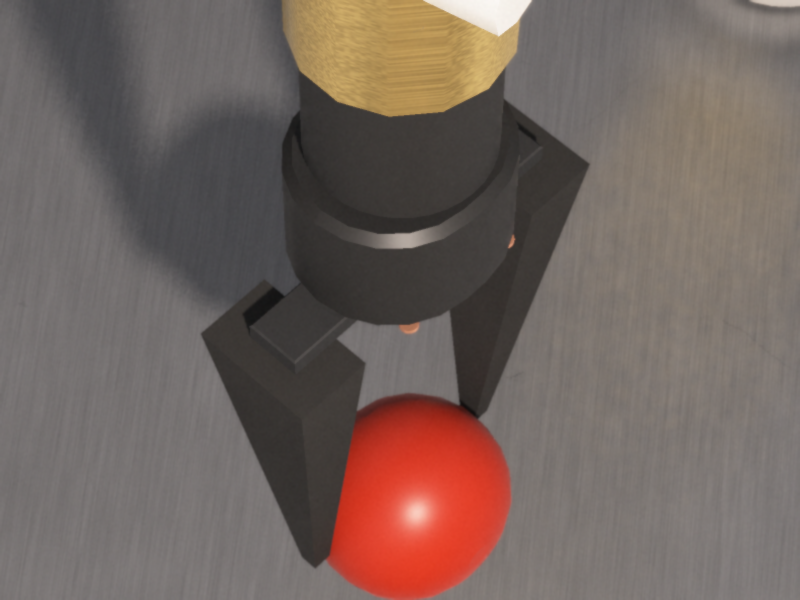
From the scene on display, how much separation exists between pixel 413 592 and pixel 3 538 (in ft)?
1.187

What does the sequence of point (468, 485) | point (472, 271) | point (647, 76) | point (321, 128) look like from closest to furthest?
point (321, 128)
point (472, 271)
point (468, 485)
point (647, 76)

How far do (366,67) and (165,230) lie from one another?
56.4cm

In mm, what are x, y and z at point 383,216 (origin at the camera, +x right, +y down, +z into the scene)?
(-4, -19, 609)

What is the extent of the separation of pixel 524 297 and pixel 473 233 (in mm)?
100

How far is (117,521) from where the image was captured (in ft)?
3.533

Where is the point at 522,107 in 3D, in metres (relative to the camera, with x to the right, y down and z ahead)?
(0.052, -0.082, 1.135)

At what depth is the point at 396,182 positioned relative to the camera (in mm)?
597

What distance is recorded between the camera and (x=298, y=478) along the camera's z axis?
0.683 meters

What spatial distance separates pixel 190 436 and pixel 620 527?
179mm

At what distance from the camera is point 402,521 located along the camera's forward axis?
0.736 metres

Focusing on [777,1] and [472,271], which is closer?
[472,271]

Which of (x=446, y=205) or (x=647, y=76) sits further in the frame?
(x=647, y=76)

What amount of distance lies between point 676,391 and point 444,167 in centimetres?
51.6

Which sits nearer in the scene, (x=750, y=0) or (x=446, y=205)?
(x=446, y=205)

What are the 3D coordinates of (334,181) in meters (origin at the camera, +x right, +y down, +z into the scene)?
(-0.015, -0.027, 0.607)

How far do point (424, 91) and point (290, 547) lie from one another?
0.532 m

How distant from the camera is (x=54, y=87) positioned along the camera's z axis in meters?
1.135

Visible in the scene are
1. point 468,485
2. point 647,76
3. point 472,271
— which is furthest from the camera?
point 647,76

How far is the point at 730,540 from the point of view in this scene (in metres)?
1.078

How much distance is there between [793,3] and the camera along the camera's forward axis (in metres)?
1.144

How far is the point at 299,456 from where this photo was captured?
66.4 cm

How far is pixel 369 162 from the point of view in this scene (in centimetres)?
59.2
